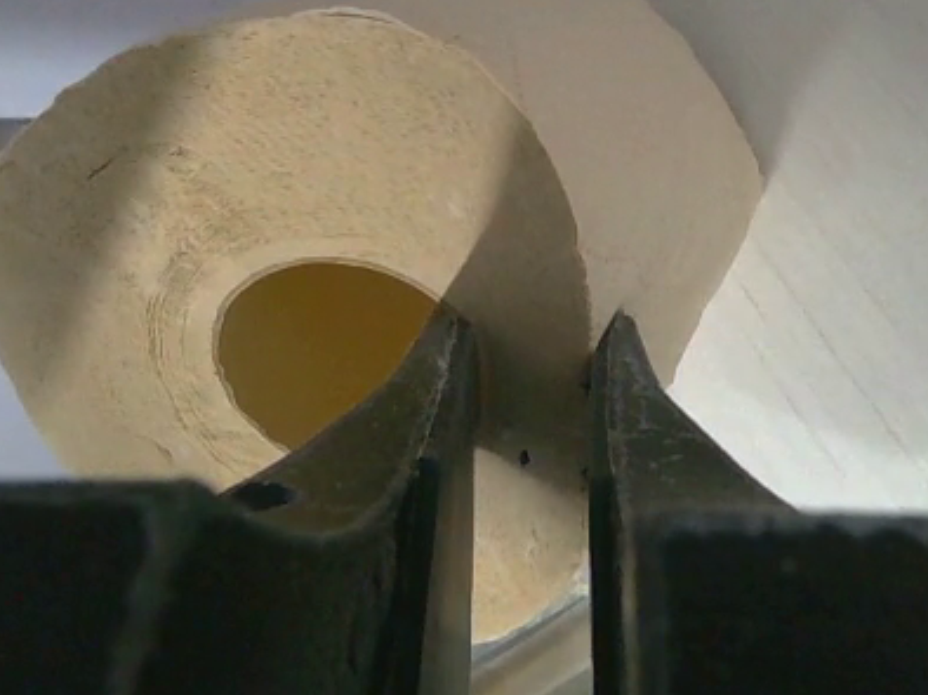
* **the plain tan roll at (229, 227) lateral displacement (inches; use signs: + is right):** -2
